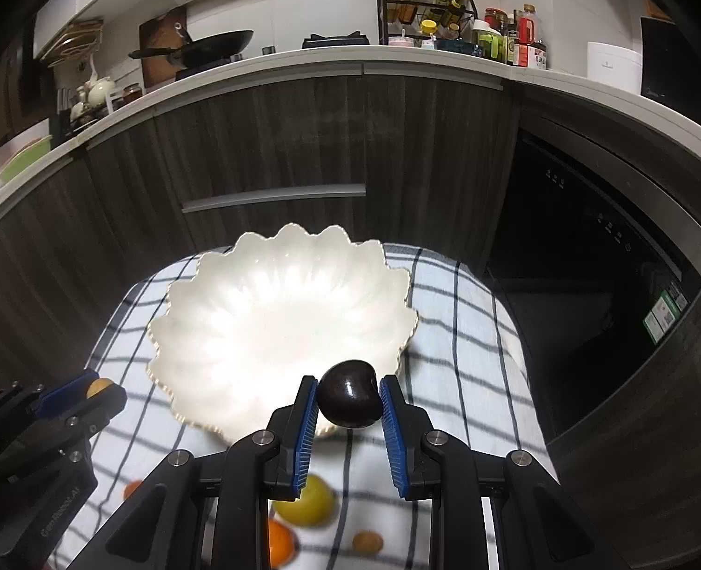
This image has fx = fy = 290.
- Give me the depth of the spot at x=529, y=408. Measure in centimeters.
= 22.7
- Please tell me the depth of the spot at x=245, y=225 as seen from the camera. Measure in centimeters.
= 83.4
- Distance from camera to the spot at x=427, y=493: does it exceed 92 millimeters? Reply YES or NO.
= NO
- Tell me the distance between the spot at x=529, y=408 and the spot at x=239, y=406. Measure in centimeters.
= 29.0
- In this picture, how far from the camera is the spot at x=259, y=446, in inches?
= 2.6
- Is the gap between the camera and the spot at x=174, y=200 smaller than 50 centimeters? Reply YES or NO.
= NO
